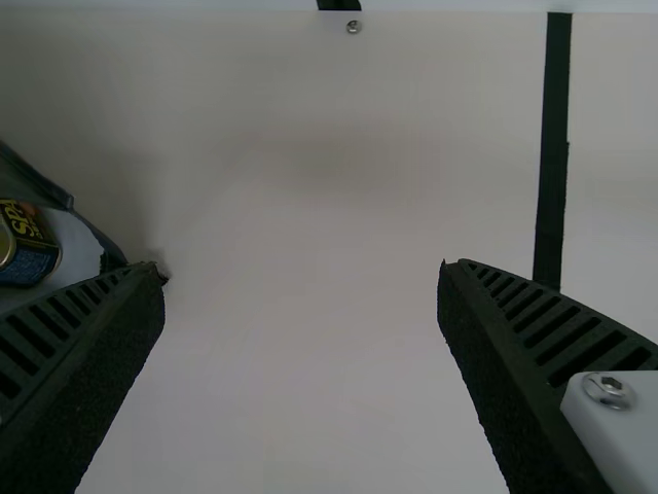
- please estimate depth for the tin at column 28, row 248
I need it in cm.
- 32.1 cm
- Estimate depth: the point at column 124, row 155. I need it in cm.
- 36.3 cm
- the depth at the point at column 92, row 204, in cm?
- 35.7 cm
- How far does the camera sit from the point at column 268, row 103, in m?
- 0.351 m
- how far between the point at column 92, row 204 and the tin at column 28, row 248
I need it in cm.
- 6.1 cm
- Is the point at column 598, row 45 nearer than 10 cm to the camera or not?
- no
